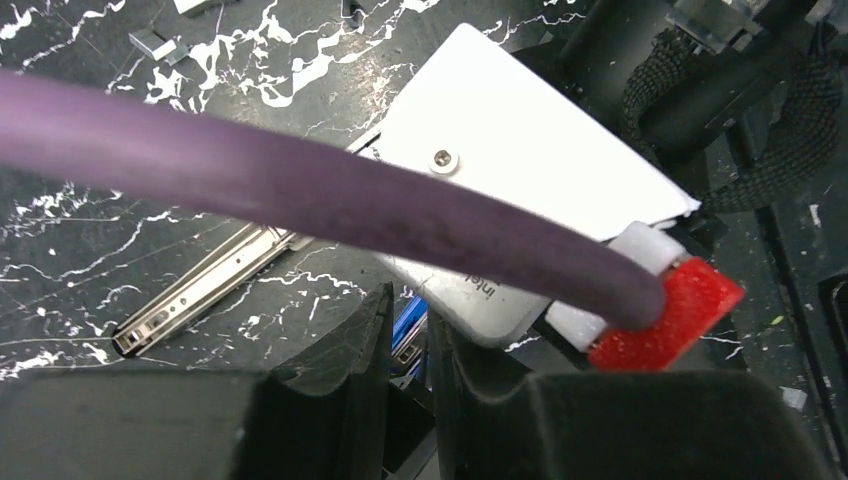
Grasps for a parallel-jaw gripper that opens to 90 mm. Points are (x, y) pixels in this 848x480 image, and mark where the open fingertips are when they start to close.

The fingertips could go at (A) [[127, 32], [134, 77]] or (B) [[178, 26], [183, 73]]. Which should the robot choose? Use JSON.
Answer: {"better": "B", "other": "slips"}

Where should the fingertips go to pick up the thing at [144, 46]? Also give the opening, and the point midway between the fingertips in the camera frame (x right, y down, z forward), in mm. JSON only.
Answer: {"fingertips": [[107, 21], [212, 59]], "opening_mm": 77, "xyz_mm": [-163, -129, 272]}

